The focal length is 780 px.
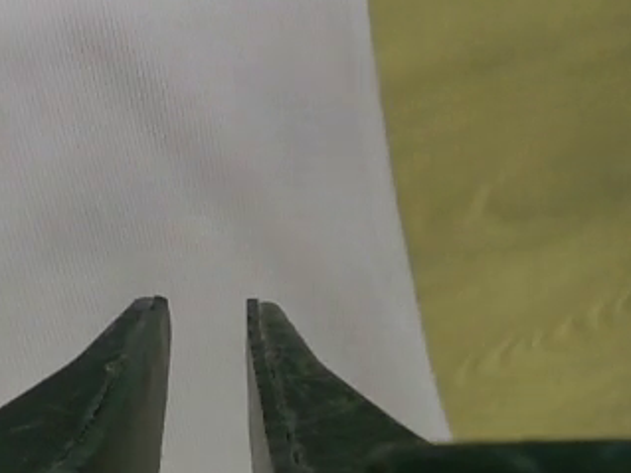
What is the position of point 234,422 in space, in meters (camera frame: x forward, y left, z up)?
(0.260, 0.028, -0.063)

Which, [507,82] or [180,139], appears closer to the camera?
[180,139]

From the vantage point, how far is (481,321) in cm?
32.4

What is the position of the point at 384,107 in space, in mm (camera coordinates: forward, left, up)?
(277, -24, 45)

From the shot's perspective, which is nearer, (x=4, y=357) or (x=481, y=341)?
(x=4, y=357)

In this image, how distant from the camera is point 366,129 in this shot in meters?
0.273

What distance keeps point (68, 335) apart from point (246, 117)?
0.087 meters

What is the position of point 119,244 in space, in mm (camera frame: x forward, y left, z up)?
(226, 58, -2)

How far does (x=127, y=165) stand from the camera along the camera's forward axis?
224 mm

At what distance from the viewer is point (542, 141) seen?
1.076 feet

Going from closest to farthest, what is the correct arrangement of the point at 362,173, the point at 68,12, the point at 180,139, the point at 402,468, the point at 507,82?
the point at 402,468 → the point at 68,12 → the point at 180,139 → the point at 362,173 → the point at 507,82

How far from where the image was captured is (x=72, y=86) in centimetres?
21.0

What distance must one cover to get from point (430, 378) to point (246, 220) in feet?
0.359

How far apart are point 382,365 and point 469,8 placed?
0.136 m

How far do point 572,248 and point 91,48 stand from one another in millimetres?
230

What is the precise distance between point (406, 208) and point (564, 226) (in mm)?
92

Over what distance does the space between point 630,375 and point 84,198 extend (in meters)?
0.290

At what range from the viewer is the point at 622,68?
350 millimetres

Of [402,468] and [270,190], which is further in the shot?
[270,190]

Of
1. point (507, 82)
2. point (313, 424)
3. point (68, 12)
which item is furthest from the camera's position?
point (507, 82)

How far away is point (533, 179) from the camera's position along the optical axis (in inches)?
12.89

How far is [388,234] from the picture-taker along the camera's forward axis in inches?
11.27

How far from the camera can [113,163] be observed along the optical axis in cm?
22.1
